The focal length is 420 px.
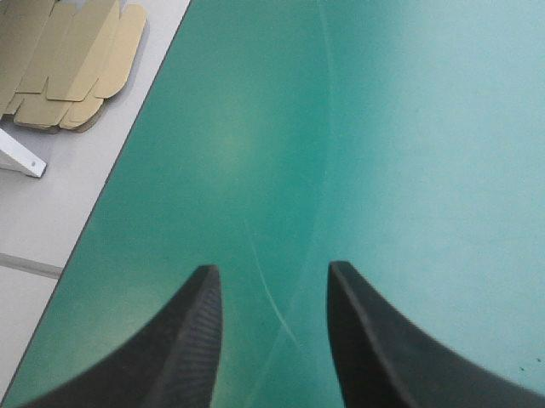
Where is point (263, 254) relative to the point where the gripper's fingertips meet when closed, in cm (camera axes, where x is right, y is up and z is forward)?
(-0.6, -2.7, 22.2)

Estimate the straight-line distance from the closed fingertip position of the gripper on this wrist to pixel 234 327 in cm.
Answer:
21.7

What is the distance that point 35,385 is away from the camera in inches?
12.68

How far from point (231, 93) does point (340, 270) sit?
1.093 ft

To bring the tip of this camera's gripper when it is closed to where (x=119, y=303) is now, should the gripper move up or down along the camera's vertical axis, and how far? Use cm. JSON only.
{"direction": "down", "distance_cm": 6.6}

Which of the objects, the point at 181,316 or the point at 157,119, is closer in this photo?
the point at 181,316

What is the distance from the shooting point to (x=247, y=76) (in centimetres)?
42.4

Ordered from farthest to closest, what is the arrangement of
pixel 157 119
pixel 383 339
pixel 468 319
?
pixel 157 119, pixel 468 319, pixel 383 339

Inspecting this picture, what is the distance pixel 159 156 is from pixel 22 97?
182mm

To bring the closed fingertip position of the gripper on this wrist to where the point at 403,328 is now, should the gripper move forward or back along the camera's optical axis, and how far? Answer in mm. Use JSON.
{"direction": "back", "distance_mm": 38}

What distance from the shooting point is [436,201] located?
0.344m

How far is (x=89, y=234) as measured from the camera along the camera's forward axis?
371 millimetres

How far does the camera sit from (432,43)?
0.414m

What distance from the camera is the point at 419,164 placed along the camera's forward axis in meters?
0.360

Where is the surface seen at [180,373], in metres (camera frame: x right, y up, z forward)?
(-0.016, -0.034, 0.075)

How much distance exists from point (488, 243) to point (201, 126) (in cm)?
26.6

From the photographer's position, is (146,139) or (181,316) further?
(146,139)

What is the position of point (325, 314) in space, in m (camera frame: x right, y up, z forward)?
(0.042, -0.098, 0.317)

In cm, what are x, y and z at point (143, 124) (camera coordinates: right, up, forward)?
(-12.3, 5.8, 41.4)

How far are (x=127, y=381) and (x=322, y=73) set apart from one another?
1.253 feet

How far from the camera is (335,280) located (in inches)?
4.08

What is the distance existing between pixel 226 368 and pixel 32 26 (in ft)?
1.456

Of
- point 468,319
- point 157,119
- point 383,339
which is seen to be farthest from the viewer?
point 157,119

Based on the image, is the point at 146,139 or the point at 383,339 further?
the point at 146,139

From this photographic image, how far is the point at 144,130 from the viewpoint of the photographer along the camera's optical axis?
41.1 centimetres

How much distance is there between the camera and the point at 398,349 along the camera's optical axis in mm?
74

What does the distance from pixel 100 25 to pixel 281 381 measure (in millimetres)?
423
